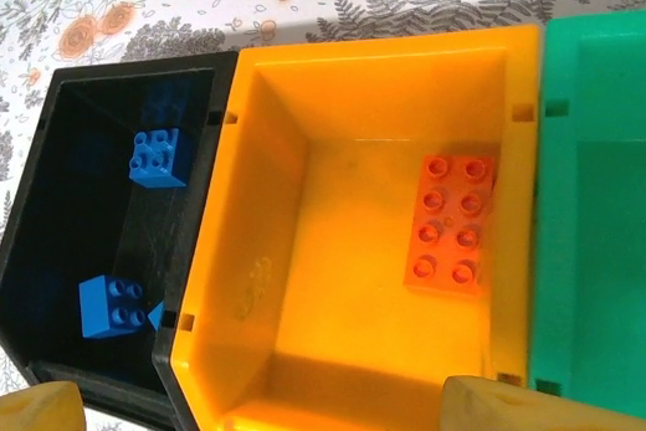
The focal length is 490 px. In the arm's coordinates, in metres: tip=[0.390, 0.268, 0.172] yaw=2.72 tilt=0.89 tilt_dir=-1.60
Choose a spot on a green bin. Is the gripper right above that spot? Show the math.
Green bin: at (600, 143)
Going straight down, the gripper lands at: (402, 399)
Offset right in the picture ≈ 0.100 m
Offset up in the picture ≈ 0.105 m
Picture right, in the arm's axes = (cos(yaw), sin(yaw)) = (cos(2.72), sin(2.72)) = (-0.912, 0.409)
Picture up, in the arm's axes = (-sin(yaw), cos(yaw)) = (-0.409, -0.912)
Move = offset right · picture right + offset up · picture up = 0.100 · (-0.912, 0.409) + 0.105 · (-0.409, -0.912) = (-0.134, -0.055) m
Target = tip + move = (0.390, 0.268) + (-0.134, -0.055) = (0.256, 0.213) m
Length of the move = √((-0.134)² + (-0.055)²) = 0.145 m
Lined up (within 0.02 m)? 0.145 ≥ 0.02, so no
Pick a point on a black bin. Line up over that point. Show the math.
Black bin: at (41, 230)
Going straight down, the gripper lands at: (402, 399)
Offset right in the picture ≈ -0.171 m
Offset up in the picture ≈ 0.090 m
Picture right, in the arm's axes = (cos(yaw), sin(yaw)) = (cos(2.72), sin(2.72)) = (-0.912, 0.409)
Picture up, in the arm's axes = (-sin(yaw), cos(yaw)) = (-0.409, -0.912)
Move = offset right · picture right + offset up · picture up = -0.171 · (-0.912, 0.409) + 0.090 · (-0.409, -0.912) = (0.119, -0.152) m
Target = tip + move = (0.390, 0.268) + (0.119, -0.152) = (0.509, 0.116) m
Length of the move = √(0.119² + (-0.152)²) = 0.193 m
Lined up to begin with (within 0.02 m)? 0.193 ≥ 0.02, so no
